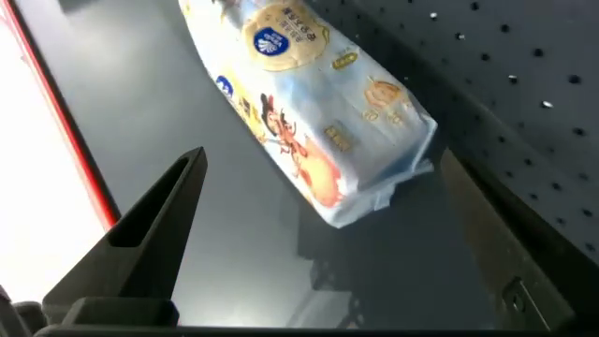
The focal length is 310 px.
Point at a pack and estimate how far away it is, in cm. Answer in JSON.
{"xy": [309, 111], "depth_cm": 18.2}
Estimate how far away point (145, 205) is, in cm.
9.2
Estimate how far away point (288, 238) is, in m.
0.26
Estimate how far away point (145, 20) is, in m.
0.36
